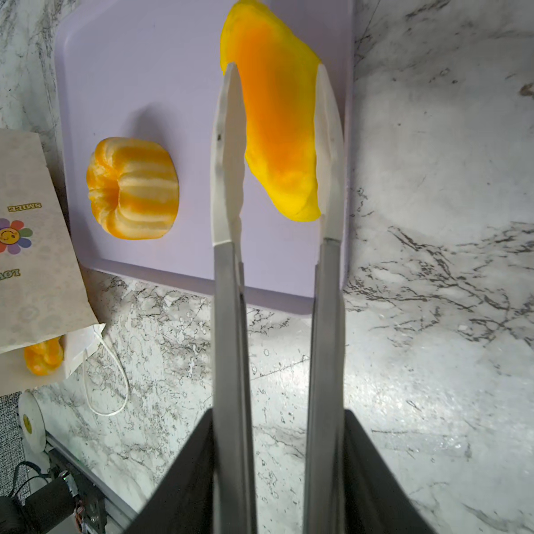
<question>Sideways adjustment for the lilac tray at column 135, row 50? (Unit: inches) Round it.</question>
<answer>Left: 5 inches.</answer>
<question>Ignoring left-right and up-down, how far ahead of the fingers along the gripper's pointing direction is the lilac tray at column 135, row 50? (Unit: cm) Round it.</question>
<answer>About 29 centimetres.</answer>
